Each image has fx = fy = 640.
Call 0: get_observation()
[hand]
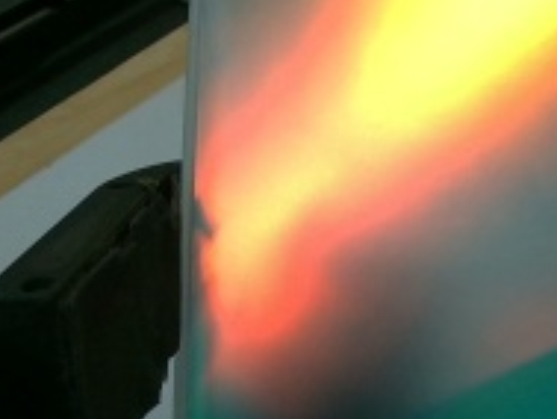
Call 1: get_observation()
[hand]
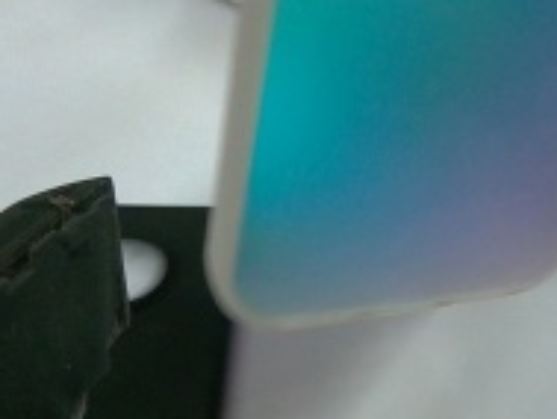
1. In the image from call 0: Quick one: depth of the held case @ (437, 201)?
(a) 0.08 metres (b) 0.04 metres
a
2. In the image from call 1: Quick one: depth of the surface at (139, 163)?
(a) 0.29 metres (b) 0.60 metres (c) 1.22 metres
a
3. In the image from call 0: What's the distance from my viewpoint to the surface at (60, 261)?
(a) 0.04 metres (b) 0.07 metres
b
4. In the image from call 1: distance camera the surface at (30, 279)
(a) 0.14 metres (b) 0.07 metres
b
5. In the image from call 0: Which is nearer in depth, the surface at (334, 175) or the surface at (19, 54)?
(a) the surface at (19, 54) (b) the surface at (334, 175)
b
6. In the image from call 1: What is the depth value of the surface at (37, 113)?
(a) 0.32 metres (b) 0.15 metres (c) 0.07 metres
a
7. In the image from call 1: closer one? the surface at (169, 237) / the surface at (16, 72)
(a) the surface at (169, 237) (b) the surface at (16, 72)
a
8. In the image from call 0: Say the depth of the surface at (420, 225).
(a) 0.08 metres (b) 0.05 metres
a
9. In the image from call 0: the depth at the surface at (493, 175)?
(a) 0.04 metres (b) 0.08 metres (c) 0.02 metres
b
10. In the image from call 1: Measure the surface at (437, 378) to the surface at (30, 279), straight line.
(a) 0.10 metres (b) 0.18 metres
b
